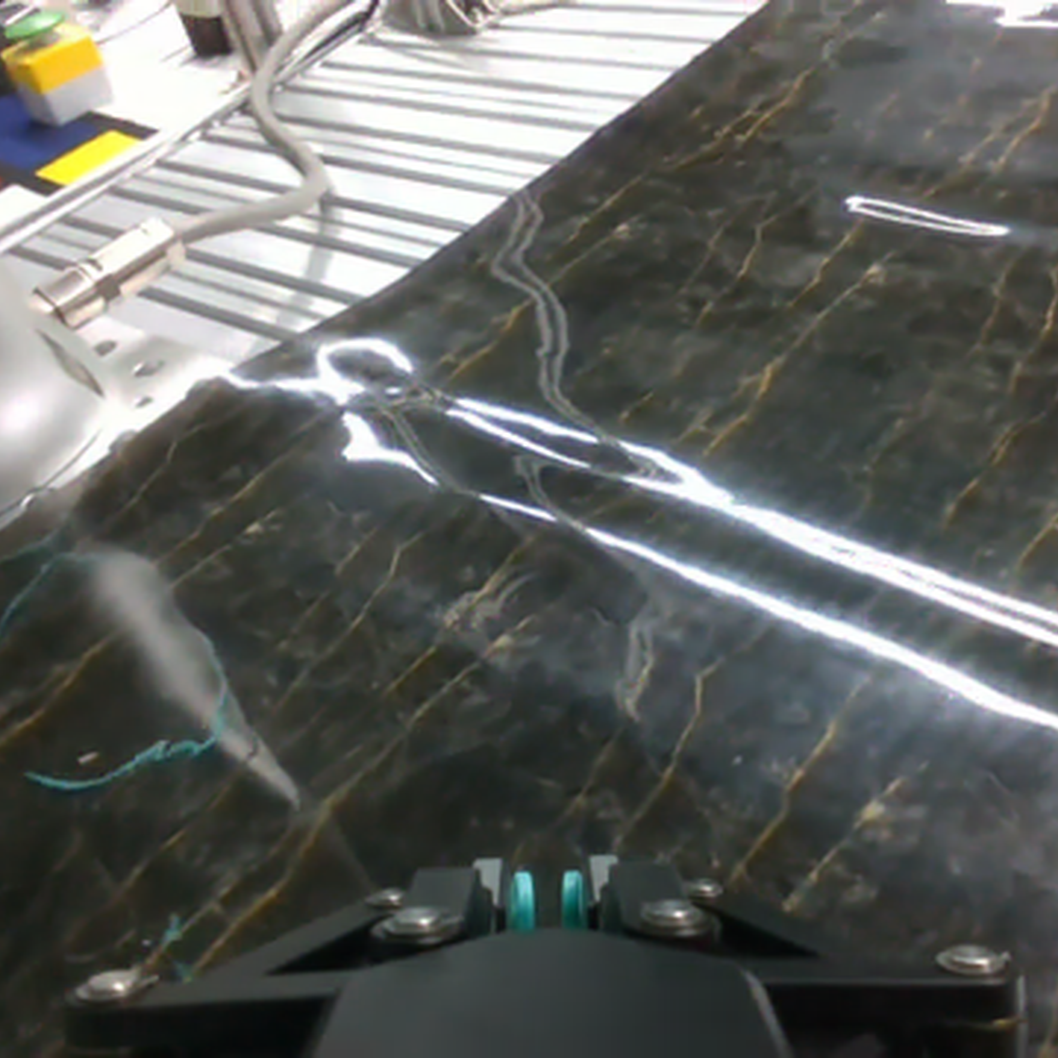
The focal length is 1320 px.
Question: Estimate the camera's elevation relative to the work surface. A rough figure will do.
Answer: 0.31 m

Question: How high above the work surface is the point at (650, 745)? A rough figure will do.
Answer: 0.00 m

